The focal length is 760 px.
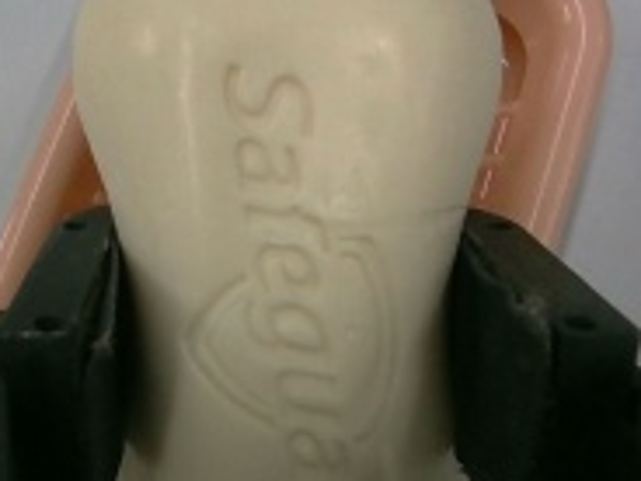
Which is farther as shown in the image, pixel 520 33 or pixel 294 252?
pixel 520 33

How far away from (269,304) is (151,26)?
30mm

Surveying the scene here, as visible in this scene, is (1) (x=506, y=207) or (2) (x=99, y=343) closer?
(2) (x=99, y=343)

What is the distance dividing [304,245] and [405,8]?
2.5 centimetres

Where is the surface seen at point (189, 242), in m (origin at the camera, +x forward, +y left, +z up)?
(0.075, 0.013, 0.000)

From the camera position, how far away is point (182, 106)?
0.071 m

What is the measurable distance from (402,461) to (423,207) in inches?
1.04

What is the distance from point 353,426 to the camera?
7.8 cm

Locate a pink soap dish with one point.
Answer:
(552, 36)

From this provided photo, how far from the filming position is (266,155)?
0.073 m

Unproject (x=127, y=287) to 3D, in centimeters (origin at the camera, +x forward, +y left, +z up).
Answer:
(8.3, 2.2, -0.5)

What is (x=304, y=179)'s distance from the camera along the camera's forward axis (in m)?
0.073

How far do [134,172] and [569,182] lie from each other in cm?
7.9

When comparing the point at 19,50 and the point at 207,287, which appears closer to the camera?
the point at 207,287

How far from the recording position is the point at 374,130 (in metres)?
0.073

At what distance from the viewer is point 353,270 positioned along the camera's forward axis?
0.247ft

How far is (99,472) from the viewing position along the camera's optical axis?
0.073m

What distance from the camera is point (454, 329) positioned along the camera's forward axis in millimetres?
89
